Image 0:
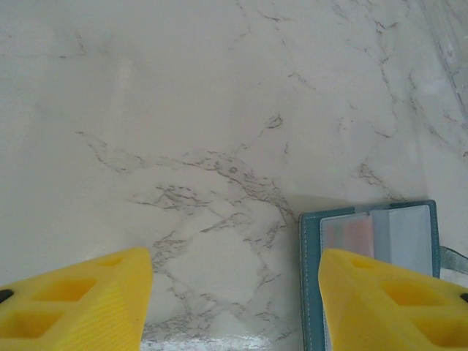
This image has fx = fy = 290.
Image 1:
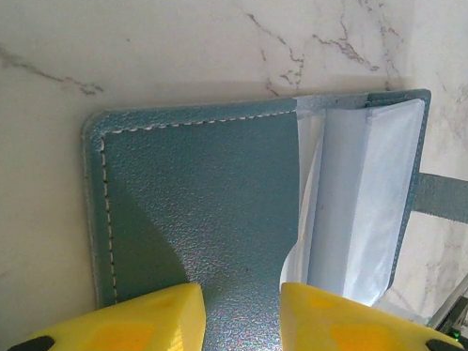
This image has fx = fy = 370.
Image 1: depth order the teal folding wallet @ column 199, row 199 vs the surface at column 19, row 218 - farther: The teal folding wallet @ column 199, row 199.
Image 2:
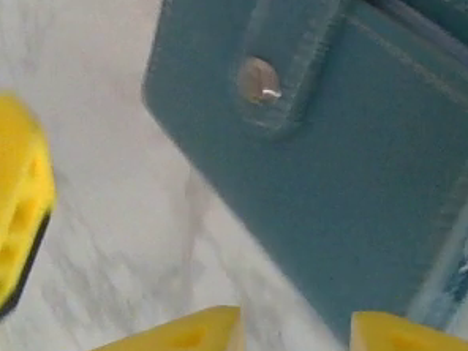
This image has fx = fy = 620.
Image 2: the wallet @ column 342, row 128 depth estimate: 11.5 cm.
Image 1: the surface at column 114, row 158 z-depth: 6.9 cm.
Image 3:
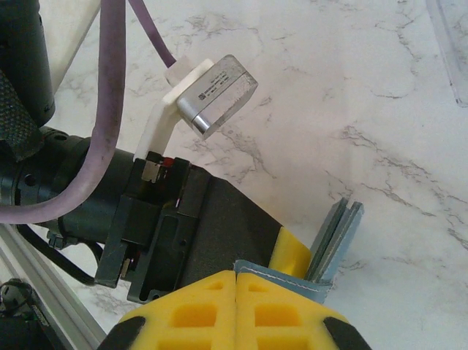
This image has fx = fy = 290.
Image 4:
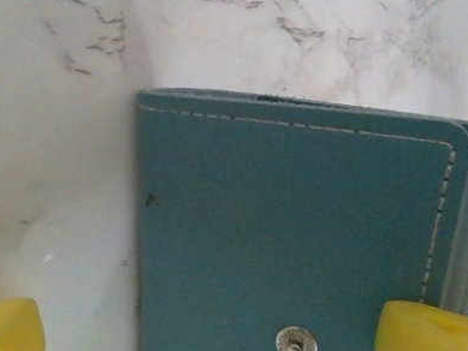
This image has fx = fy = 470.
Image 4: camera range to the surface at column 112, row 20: 9.8 cm.
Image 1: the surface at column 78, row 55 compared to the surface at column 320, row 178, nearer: The surface at column 78, row 55.
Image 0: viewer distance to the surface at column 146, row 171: 15.5 cm.
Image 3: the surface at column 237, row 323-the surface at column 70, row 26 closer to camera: The surface at column 237, row 323.
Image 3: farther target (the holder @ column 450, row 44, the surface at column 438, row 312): The holder @ column 450, row 44.
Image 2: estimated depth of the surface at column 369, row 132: 11.0 cm.
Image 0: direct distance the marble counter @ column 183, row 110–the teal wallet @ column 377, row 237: 16.2 cm.
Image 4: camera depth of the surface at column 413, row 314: 8.4 cm.
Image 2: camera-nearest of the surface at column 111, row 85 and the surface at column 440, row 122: The surface at column 440, row 122.
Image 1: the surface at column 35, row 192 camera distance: 6.3 cm.
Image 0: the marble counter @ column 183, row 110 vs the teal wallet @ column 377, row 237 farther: The teal wallet.
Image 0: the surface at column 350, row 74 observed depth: 22.1 cm.
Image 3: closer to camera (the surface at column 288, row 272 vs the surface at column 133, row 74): The surface at column 288, row 272.
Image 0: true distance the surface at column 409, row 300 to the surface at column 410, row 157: 21.4 cm.
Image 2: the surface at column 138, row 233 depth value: 26.6 cm.
